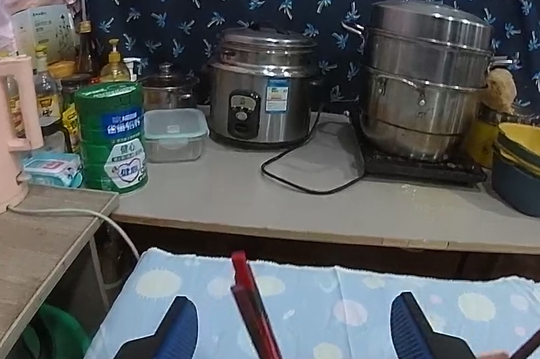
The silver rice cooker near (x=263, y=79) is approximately 22.7 centimetres in width.
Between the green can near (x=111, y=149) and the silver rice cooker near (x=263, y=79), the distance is 35.5 centimetres.
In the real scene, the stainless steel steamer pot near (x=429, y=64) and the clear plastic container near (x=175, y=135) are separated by 52.5 centimetres, point to point.
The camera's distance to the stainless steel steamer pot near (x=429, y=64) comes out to 72.7 centimetres.
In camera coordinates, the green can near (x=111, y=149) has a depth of 64.6 centimetres.
